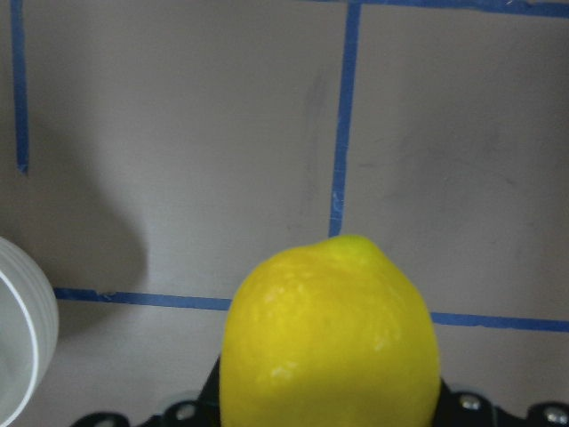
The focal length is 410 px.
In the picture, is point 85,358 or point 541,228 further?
point 85,358

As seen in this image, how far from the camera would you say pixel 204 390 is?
0.383 feet

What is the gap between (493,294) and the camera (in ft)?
1.088

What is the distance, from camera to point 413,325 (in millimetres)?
134

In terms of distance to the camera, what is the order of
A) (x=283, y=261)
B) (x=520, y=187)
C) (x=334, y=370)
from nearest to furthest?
(x=334, y=370), (x=283, y=261), (x=520, y=187)

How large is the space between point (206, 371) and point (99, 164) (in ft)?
0.622

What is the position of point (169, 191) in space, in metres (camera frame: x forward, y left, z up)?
(0.320, 0.091, 0.017)

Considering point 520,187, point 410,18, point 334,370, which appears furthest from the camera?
point 520,187

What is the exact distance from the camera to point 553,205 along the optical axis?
1.041ft

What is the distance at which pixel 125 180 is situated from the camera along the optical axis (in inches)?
12.57

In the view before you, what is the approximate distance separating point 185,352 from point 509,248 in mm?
275

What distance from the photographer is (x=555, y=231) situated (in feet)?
1.054

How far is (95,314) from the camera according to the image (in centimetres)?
34.0

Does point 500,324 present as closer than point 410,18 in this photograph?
No

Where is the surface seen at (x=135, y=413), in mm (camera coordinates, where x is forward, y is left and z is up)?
(357, 130, -173)

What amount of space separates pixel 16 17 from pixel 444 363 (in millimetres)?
426

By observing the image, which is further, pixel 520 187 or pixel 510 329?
pixel 510 329

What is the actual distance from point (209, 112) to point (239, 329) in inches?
8.78

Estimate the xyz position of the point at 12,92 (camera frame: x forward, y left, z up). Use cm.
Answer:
(30.8, 20.5, 9.1)

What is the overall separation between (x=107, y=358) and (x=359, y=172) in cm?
25.9

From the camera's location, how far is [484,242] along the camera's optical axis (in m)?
0.324

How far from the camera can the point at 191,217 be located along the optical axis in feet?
1.062

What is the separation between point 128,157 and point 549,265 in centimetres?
34.0
